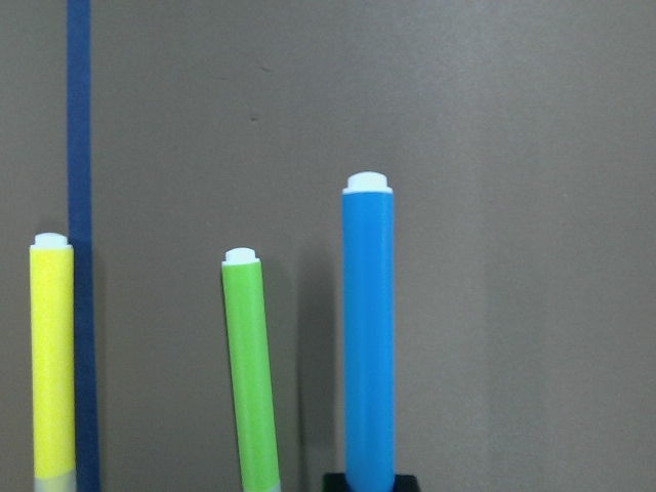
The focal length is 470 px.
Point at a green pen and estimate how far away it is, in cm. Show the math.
Location: (240, 269)
Edge pixels: (231, 372), (268, 369)
Size in pixels = √((268 - 231)² + (372 - 369)²) = 37 px
Real size ≈ 1.5 cm
Depth = focal length × real size / size in pixels = 470 × 1.5 / 37 = 19.1 cm
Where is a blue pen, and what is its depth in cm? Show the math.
Location: (367, 199)
Edge pixels: (345, 332), (393, 332)
Size in pixels = 393 - 345 = 48 px
Real size ≈ 1.5 cm
Depth = focal length × real size / size in pixels = 470 × 1.5 / 48 = 14.7 cm
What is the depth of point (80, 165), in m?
0.204
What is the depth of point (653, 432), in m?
0.206
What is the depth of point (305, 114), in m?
0.205
